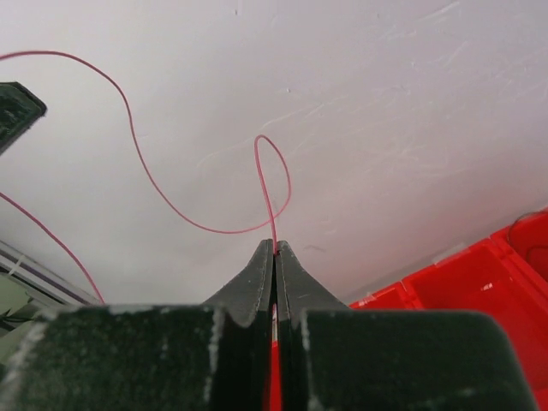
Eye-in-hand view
the spot at pixel (215, 231) distance to camera:
513 millimetres
less depth (the spot at pixel (50, 256) vs the spot at pixel (497, 205)):
the spot at pixel (497, 205)
the spot at pixel (341, 128) vs the spot at pixel (437, 15) closest:
the spot at pixel (437, 15)
the spot at pixel (480, 68) distance to camera:
365 millimetres
the spot at pixel (280, 127) observed depth:
411 millimetres
line length the spot at pixel (50, 256) to the spot at pixel (341, 128):
520 millimetres
